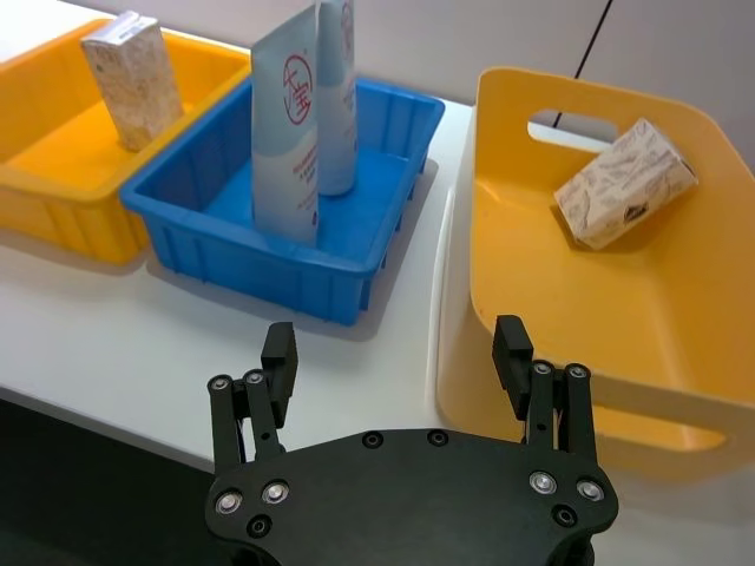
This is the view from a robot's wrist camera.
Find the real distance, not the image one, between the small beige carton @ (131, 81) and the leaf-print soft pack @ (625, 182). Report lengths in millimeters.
Around 418 mm, point to point.
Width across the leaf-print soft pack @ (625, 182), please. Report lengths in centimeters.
Approximately 6.8 cm.
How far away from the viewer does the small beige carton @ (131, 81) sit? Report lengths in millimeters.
About 379 mm from the camera.
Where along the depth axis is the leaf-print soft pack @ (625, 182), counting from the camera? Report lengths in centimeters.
It's 38.3 cm away.
